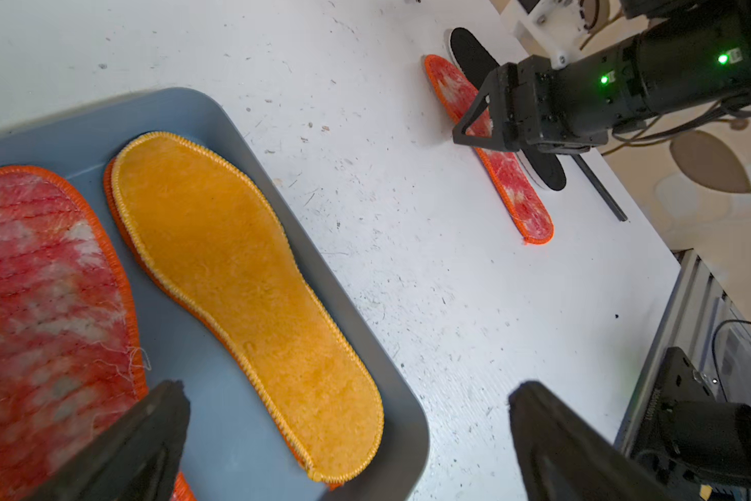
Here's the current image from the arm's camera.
In the wrist view, how should the gripper be shifted to sit in line with the storage box at (x=74, y=137)? Answer in centimeters.
Answer:
16.0 cm left, 3.1 cm up
How much more must the gripper move forward for its fingers to be level with the storage box at (x=74, y=137)? Answer in centimeters.
Answer:
roughly 13.0 cm
